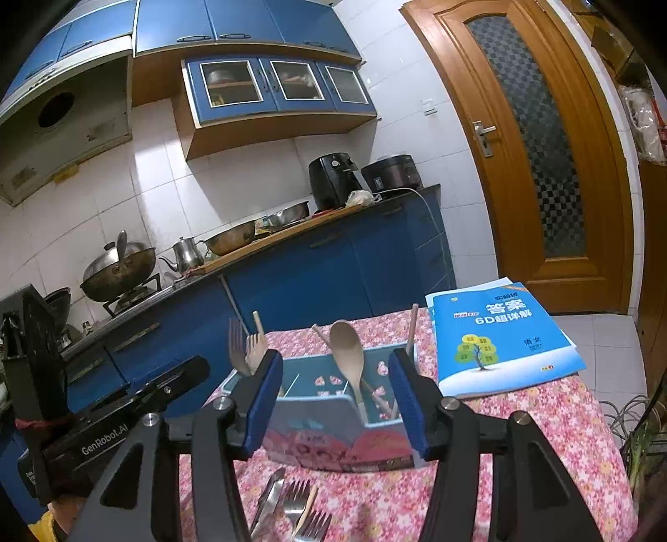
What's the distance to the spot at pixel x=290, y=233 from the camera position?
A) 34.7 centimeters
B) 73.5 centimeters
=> B
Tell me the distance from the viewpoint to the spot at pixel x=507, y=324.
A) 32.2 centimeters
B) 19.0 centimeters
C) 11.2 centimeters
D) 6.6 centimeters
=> A
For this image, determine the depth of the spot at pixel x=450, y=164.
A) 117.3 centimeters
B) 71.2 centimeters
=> A
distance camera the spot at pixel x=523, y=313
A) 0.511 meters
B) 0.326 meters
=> B
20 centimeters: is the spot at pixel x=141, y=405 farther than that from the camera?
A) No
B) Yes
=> A
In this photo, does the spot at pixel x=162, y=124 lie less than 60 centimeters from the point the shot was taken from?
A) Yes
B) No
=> B
